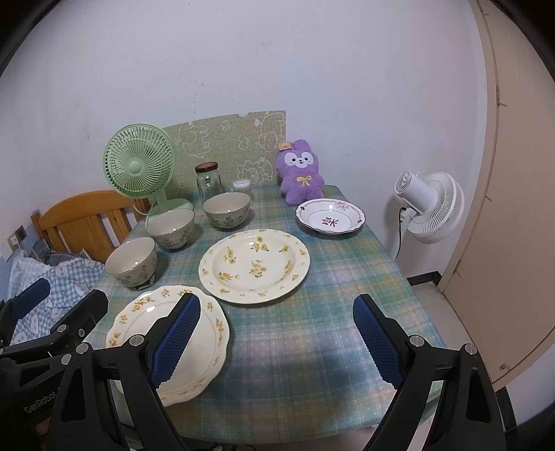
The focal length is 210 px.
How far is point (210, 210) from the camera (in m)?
0.545
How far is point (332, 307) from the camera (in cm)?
33.2
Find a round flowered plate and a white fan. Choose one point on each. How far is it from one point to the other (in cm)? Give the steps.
Round flowered plate: pixel (251, 266), depth ≈ 41.9 cm
White fan: pixel (434, 198), depth ≈ 60.4 cm
Difference across the image ≈ 64.9 cm
Depth difference = 60.4 - 41.9 = 18.5 cm
Distance = sqrt(difference across the image^2 + depth difference^2) = sqrt(64.9^2 + 18.5^2) = 67.5 cm
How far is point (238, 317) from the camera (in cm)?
32.7
